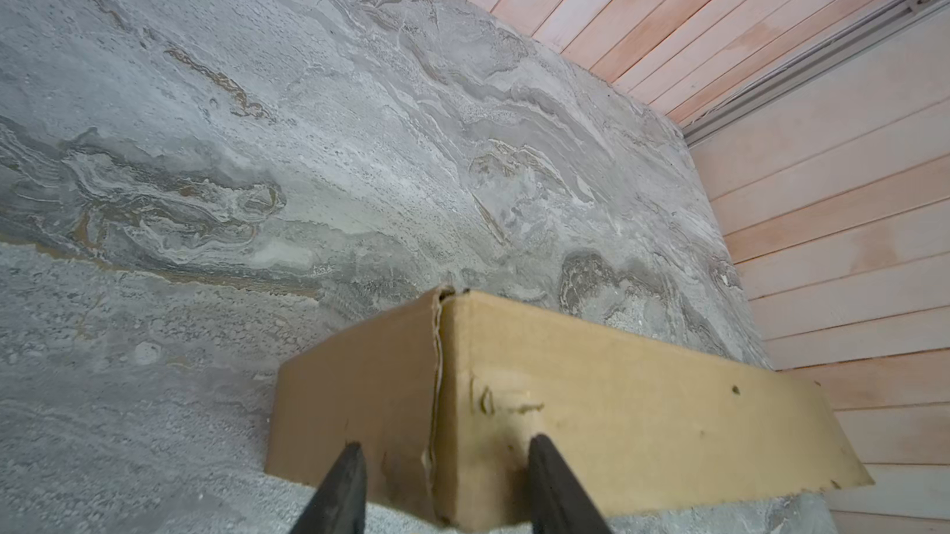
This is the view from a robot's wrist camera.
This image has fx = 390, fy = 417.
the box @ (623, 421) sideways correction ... 54 millimeters to the right
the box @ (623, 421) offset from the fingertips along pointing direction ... 19 millimeters
